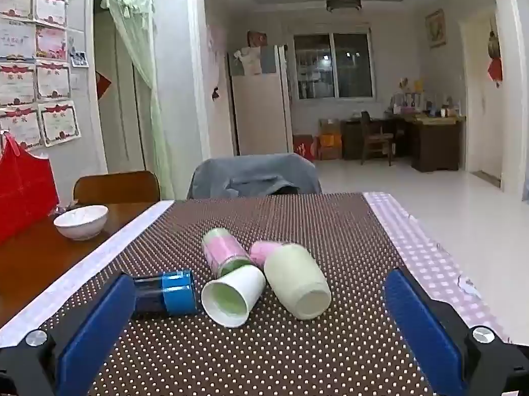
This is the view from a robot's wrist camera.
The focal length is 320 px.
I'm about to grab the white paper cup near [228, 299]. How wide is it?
67 mm

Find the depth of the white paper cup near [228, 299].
421 mm

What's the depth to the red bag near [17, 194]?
820 mm

